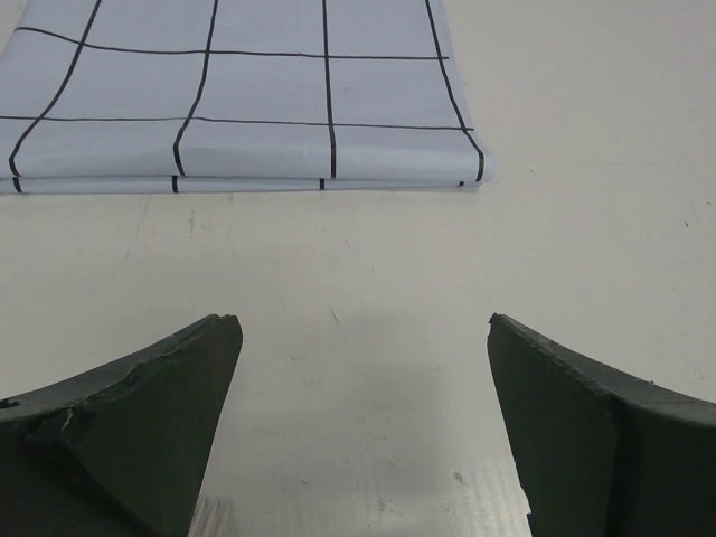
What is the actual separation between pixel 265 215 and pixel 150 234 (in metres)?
0.062

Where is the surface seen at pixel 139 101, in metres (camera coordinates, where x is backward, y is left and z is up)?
(-0.280, 0.141, 0.111)

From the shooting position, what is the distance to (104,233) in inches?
9.26

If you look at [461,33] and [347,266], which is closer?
[347,266]

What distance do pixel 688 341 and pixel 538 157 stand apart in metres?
0.135

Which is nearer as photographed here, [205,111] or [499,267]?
[499,267]

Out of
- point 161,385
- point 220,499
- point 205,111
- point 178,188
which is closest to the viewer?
point 161,385

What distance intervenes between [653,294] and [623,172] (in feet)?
0.290

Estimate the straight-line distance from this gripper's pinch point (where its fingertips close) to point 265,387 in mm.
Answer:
75

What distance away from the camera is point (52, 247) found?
0.229 m

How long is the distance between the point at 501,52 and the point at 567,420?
320mm

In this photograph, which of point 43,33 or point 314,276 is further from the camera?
point 43,33

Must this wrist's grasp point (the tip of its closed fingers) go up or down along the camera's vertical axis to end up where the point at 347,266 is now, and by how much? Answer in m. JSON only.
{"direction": "up", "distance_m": 0.021}

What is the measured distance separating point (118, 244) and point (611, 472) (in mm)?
238

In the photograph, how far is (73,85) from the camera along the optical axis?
0.282 meters

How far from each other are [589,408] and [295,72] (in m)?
0.285

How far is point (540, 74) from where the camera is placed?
1.057 ft

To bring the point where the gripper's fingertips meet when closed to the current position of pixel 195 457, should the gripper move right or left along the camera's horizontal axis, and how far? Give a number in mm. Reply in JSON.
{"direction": "left", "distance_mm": 44}

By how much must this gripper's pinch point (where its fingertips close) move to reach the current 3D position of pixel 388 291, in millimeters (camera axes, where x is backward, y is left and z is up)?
(-78, -16, 8)

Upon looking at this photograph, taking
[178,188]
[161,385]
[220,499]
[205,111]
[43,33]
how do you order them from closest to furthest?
[161,385] → [220,499] → [178,188] → [205,111] → [43,33]

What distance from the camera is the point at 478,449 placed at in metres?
0.192

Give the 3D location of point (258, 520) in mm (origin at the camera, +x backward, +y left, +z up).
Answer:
(-174, 40, -99)

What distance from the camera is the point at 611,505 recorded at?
7.5 centimetres

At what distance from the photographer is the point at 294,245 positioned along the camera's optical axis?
23.8cm

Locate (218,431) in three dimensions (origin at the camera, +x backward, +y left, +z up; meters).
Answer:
(-0.190, 0.061, -0.069)

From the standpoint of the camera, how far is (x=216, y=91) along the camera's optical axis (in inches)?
11.26

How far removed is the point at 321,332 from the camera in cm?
21.5
